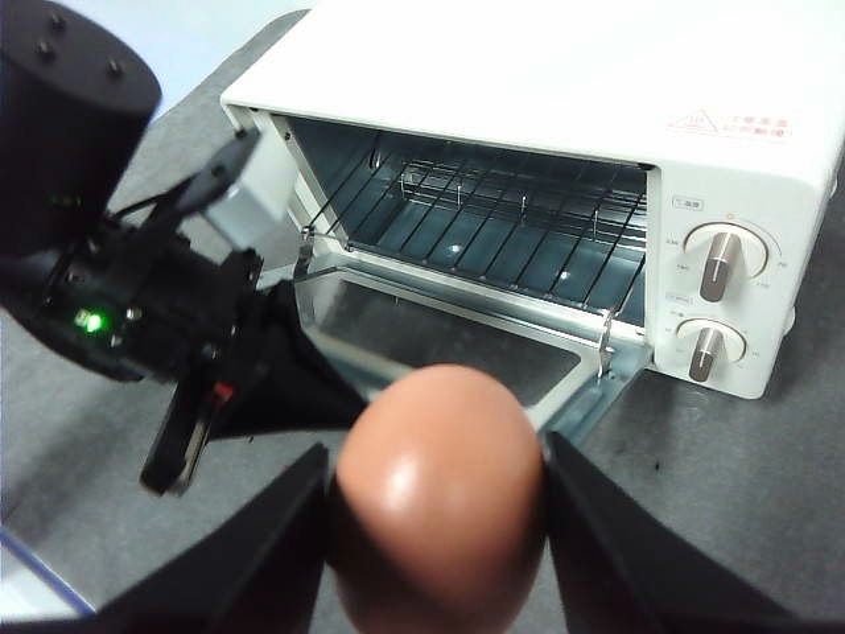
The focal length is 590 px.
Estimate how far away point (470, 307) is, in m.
0.461
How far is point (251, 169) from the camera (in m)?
0.252
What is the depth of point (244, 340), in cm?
27.1
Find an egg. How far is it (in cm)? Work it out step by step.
Location: (436, 495)
Endpoints: (329, 499), (540, 499)
Span in the image = 540 - 329 = 211 px
Real span: about 3.7 cm
Depth = focal length * real span / span in the image = 590 * 3.7 / 211 = 10.3 cm
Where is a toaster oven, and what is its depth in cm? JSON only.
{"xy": [561, 198], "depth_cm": 52.8}
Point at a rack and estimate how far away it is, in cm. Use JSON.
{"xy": [538, 225], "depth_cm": 52.3}
